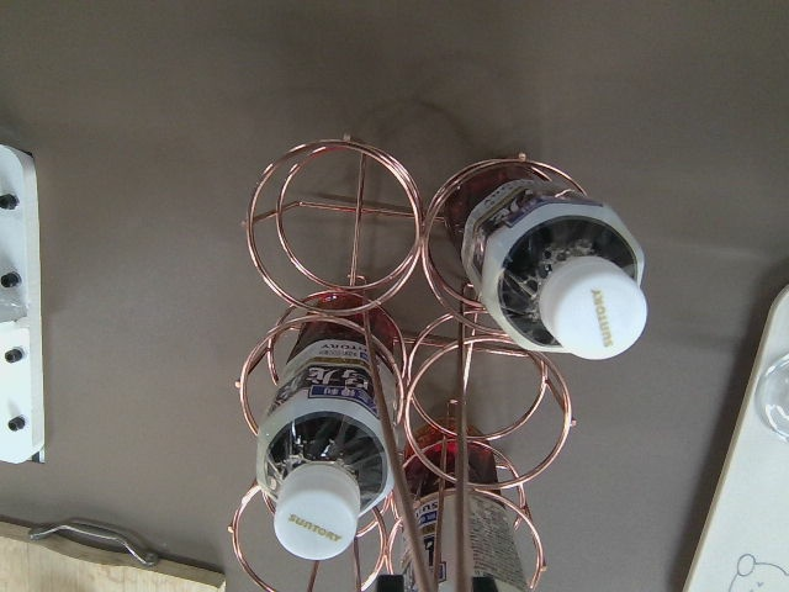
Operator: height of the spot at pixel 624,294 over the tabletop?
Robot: 8.4 inches
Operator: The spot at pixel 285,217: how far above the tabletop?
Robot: 0.0 inches
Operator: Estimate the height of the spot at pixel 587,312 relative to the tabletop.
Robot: 8.4 inches
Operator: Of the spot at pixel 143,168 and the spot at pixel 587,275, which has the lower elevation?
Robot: the spot at pixel 143,168
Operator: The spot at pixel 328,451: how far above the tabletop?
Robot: 7.8 inches
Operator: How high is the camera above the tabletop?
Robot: 15.6 inches
